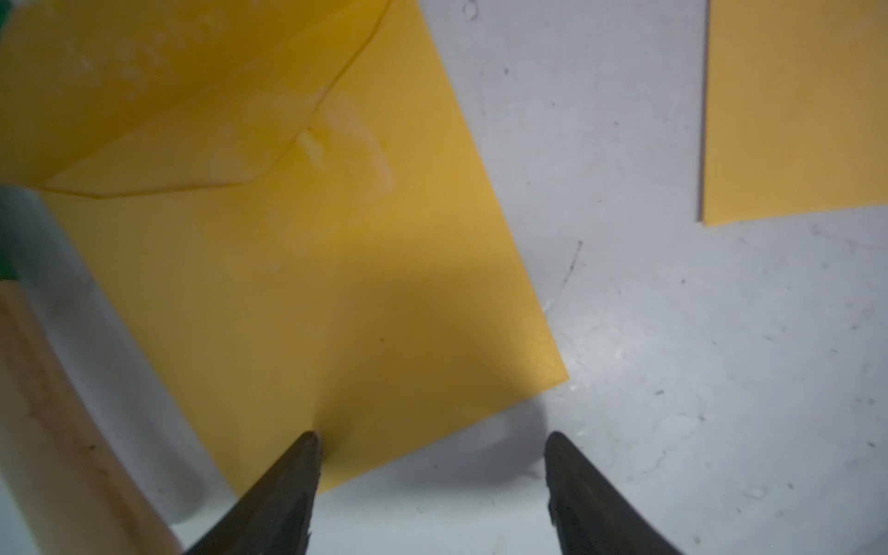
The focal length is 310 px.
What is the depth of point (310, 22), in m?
0.076
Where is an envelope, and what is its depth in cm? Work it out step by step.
Position in the image: (287, 265)
Endpoints: (95, 280), (467, 129)
Size in pixels = sqrt((467 - 95)^2 + (280 - 129)^2) = 401 px
Actual size ≈ 11.0 cm
Depth = focal length * actual size / size in pixels = 310 * 11.0 / 401 = 8.5 cm
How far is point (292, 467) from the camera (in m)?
0.079
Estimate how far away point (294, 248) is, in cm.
8.6
